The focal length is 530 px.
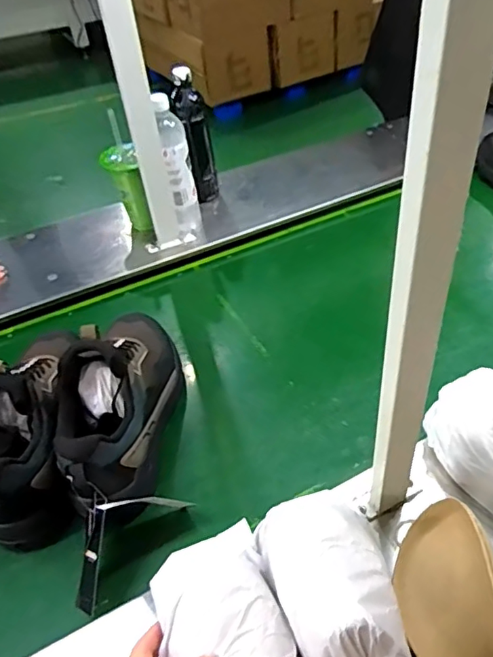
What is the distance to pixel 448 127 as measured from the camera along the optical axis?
0.315 metres

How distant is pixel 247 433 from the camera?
72.5cm

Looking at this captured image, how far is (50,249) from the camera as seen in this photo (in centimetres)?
104.0

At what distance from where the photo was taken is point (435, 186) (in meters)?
0.335

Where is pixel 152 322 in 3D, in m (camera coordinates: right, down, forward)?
(-0.137, -0.002, 0.834)

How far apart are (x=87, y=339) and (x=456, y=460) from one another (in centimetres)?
44.2

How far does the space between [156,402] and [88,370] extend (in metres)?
0.093

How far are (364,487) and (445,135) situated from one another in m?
0.416

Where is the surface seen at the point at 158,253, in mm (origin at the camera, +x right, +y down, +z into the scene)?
(-154, -126, 1032)

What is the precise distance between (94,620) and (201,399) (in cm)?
32.8

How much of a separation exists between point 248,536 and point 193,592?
10.2 cm

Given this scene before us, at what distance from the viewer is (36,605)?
1.850ft

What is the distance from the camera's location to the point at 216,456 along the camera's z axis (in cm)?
69.5

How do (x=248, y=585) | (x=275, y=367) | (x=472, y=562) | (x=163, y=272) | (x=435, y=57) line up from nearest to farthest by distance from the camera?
1. (x=435, y=57)
2. (x=248, y=585)
3. (x=472, y=562)
4. (x=275, y=367)
5. (x=163, y=272)

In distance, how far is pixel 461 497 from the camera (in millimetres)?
582

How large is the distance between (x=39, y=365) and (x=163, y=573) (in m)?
0.362

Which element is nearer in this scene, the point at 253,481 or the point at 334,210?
the point at 253,481

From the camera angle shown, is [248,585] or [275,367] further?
[275,367]

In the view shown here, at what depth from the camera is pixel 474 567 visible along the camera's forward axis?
0.484 metres

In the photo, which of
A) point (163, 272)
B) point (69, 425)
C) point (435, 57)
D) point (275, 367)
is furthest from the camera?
point (163, 272)

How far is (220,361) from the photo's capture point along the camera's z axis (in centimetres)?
82.7

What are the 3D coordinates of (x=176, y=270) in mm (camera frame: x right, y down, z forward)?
(-122, -97, 1027)

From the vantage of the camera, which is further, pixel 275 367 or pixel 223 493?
pixel 275 367
